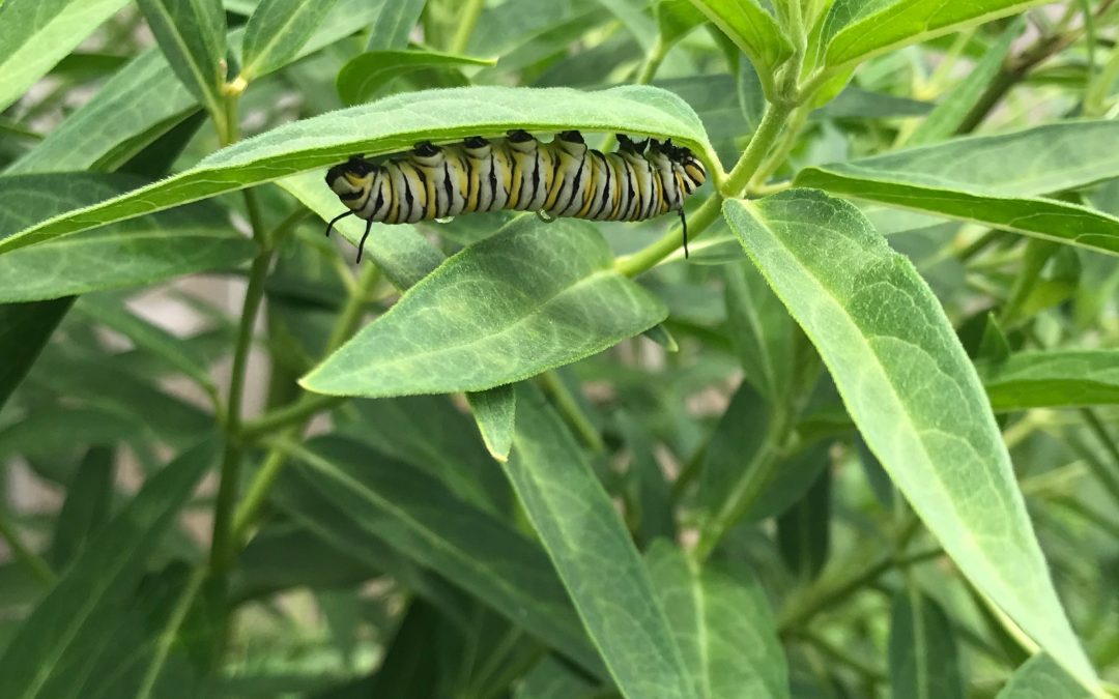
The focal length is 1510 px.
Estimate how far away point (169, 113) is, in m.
0.217
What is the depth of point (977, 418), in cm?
15.7
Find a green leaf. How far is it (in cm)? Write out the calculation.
Location: (908, 395)
Endpoints: (783, 194), (1092, 687)
Span in pixels = sqrt((1092 - 783)^2 + (687 - 194)^2) = 582 px
Physical span: about 6.2 cm
Distance from the camera = focal length * physical span / span in pixels = 1510 * 6.2 / 582 = 16.1 cm
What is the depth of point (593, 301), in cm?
19.8
